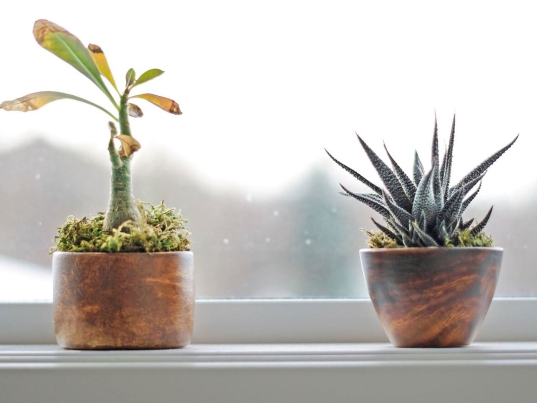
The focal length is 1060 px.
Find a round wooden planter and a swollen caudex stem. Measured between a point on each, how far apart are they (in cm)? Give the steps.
Round wooden planter: at (123, 299), depth ≈ 66.0 cm
Swollen caudex stem: at (121, 176), depth ≈ 69.4 cm
Difference in the image plane ≈ 7.7 cm
Depth difference = 69.4 − 66.0 = 3.4 cm
Distance = √(difference in the image plane² + depth difference²) = √(7.7² + 3.4²) = 8.4 cm
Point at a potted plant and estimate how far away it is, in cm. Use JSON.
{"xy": [428, 251], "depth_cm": 66.5}
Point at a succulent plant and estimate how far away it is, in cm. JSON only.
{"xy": [423, 197], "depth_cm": 67.7}
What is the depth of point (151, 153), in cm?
81.4
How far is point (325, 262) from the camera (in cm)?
81.2
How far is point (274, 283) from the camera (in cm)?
80.8
